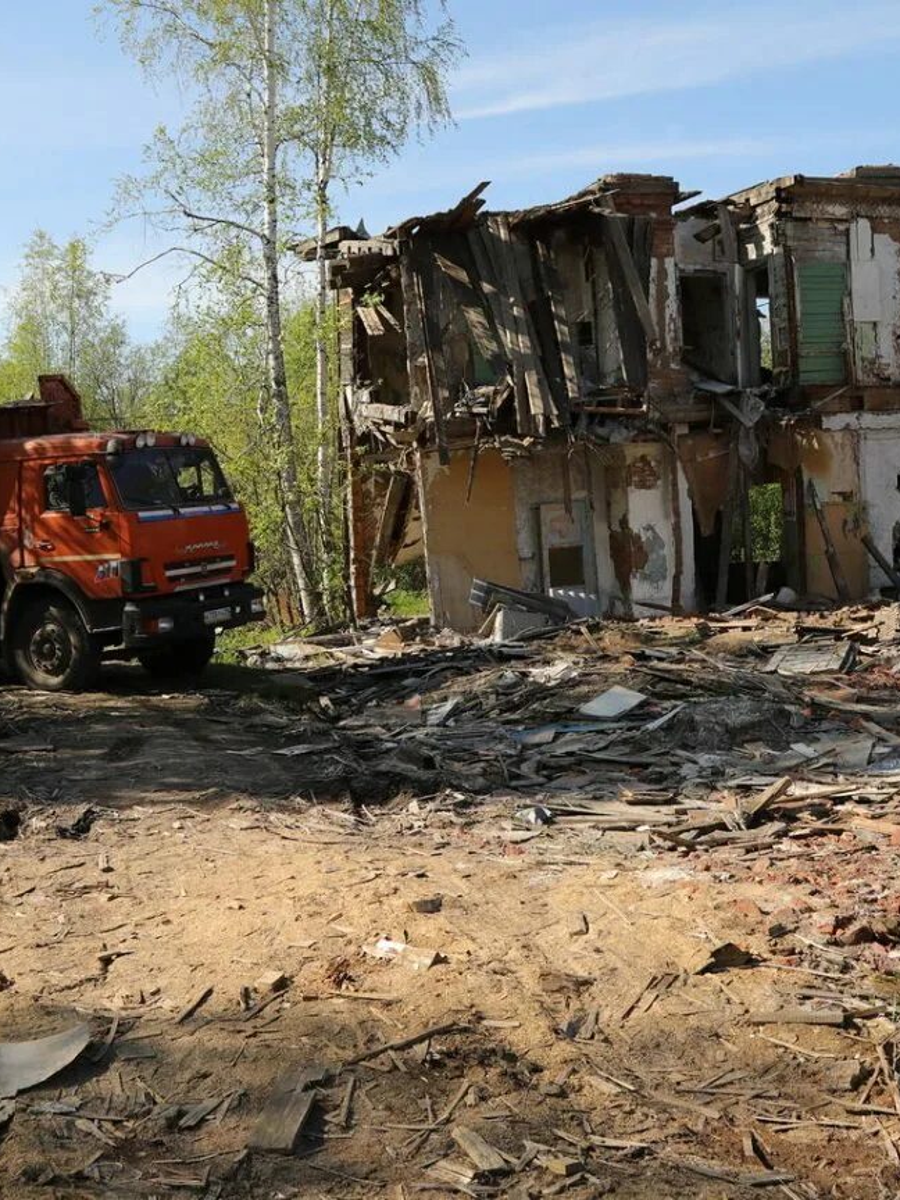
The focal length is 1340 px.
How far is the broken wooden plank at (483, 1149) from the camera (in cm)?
460.9
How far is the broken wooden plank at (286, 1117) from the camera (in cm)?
480.1
